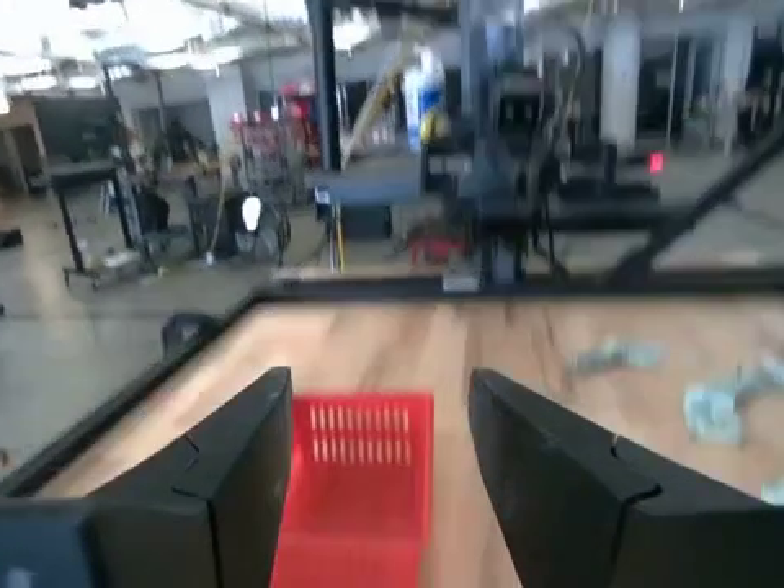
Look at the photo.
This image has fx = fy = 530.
Forward distance along the tool axis, fingertips to the red basket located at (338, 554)?
A: 56.1 centimetres
B: 32.9 centimetres
C: 11.4 centimetres
D: 19.3 centimetres
-> C: 11.4 centimetres
Say the move that gets the fingers lined up with the red basket.
A: left by 0.8 centimetres; up by 16.1 centimetres
B: left by 0.8 centimetres; down by 16.1 centimetres
-> B: left by 0.8 centimetres; down by 16.1 centimetres
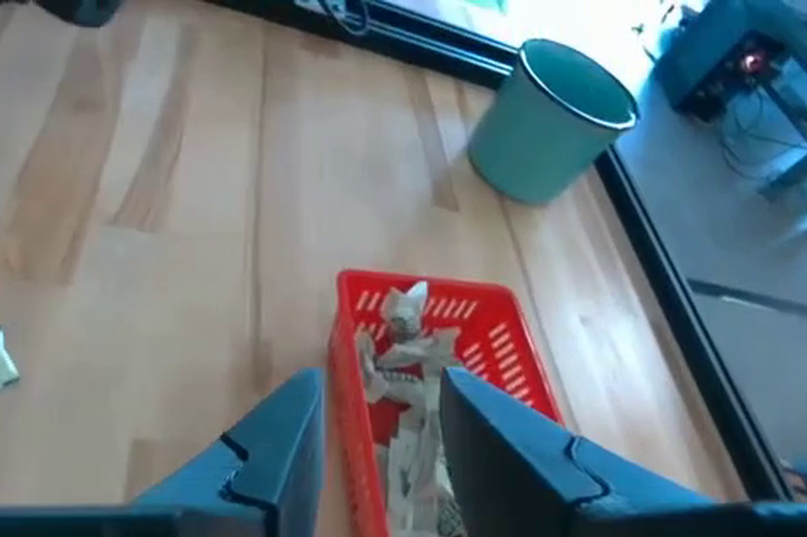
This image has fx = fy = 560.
Forward distance along the tool axis, fingertips to the red basket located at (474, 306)?
A: 21.1 centimetres
B: 11.1 centimetres
C: 75.5 centimetres
D: 39.9 centimetres
-> A: 21.1 centimetres
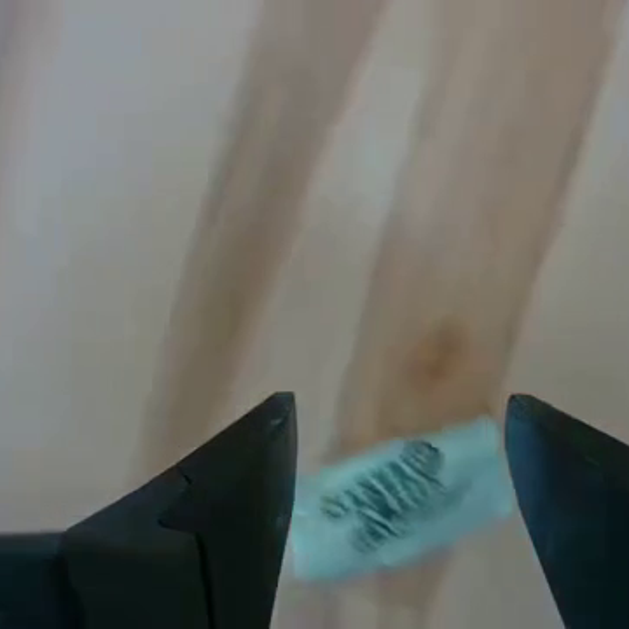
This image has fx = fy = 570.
Forward distance along the tool axis, fingertips to the pale green packet located at (388, 505)?
-> 2.3 centimetres
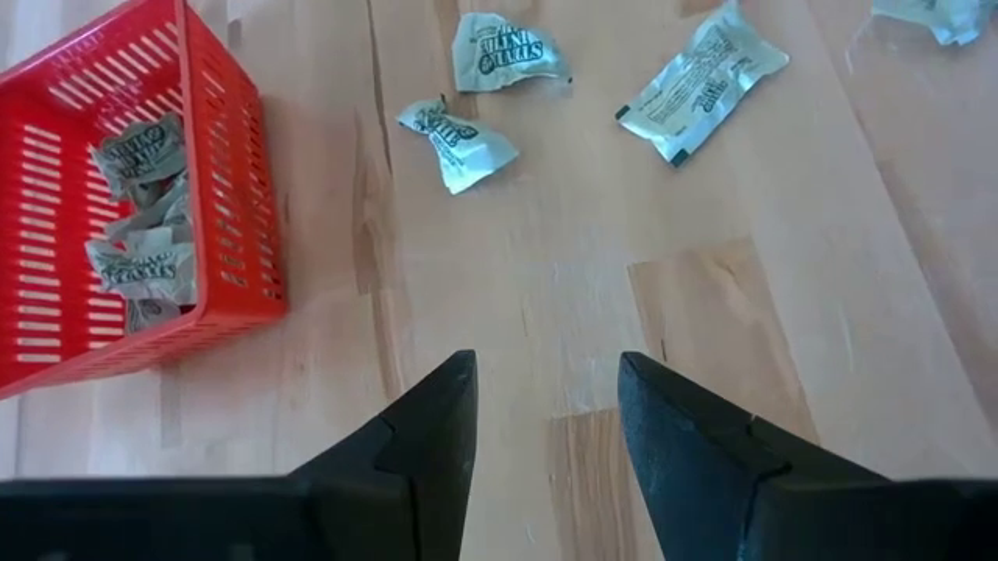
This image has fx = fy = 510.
Forward distance along the tool axis, fingertips to the pale green packet located at (507, 53)?
A: 6.4 centimetres
B: 26.3 centimetres
C: 12.9 centimetres
D: 53.7 centimetres
-> C: 12.9 centimetres
